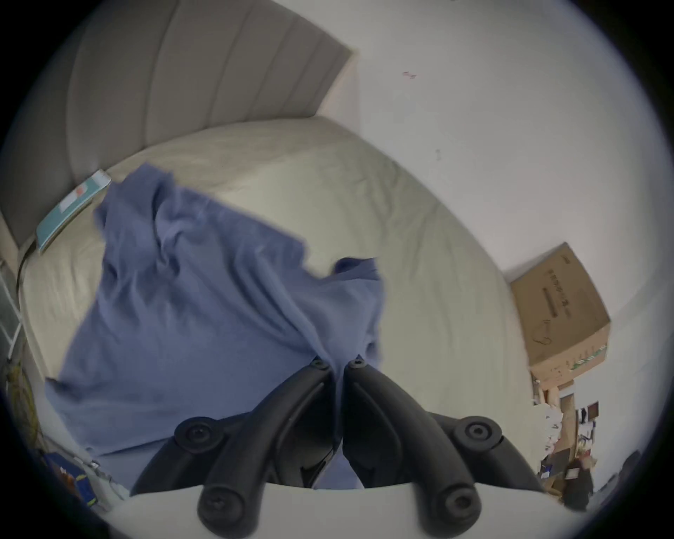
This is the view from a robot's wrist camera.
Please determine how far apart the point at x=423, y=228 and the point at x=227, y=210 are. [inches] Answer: Approx. 20.2 in.
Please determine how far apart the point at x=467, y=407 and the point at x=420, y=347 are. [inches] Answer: Approx. 7.3 in.
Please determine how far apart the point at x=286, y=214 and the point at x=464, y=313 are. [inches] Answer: Approx. 18.0 in.
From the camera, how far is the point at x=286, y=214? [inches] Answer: Approx. 11.9 in.
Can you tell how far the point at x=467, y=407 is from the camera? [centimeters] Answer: Approx. 27.4 cm.
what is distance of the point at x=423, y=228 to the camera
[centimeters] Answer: Approx. 54.8 cm.
